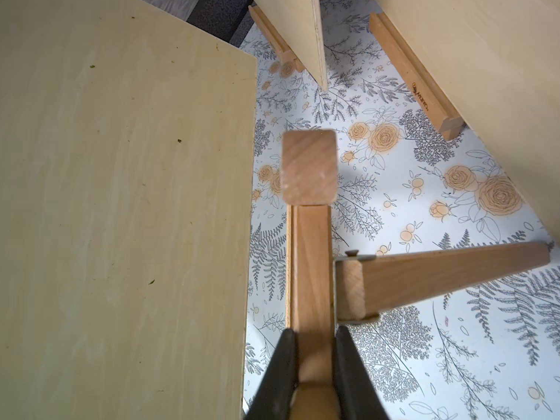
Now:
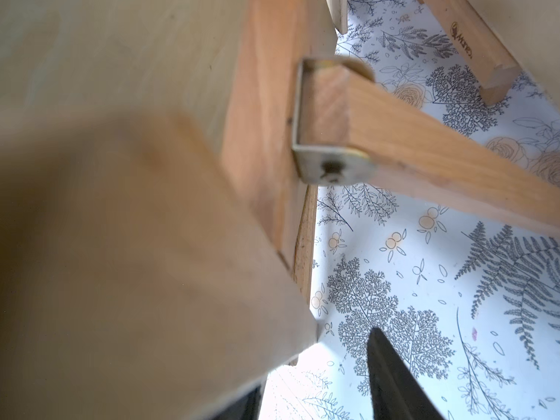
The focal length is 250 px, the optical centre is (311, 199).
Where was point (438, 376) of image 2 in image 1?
[422, 357]
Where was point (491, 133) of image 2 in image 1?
[451, 162]
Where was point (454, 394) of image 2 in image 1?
[434, 370]
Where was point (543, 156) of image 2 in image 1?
[488, 179]
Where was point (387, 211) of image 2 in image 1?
[375, 228]
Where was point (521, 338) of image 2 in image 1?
[480, 321]
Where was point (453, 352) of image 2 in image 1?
[431, 337]
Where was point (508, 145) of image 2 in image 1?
[463, 172]
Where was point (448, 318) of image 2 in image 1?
[427, 310]
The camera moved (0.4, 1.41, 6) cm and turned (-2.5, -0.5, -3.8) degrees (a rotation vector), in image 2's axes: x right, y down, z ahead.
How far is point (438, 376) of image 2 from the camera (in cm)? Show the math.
Same point in image 1: (422, 357)
Lens distortion: small, but non-square pixels can throw off triangulation
Depth ≈ 19.2 cm
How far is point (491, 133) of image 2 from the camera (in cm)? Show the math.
Same point in image 1: (451, 162)
Lens distortion: small
With the camera's turn undone = (451, 162) rotated by (2.5, 0.5, 3.8) degrees = (457, 160)
Shift in x = 457 − 491 = -34 px
Pixels from centre = 457 − 311 = 146 px
Depth = (focal length × move right − pixels from centre × move ahead) ÷ shift = (250 × 0.4 − 146 × 6) ÷ (-34) = (100 − 876) ÷ (-34) = -776 ÷ (-34) = 22.8 cm
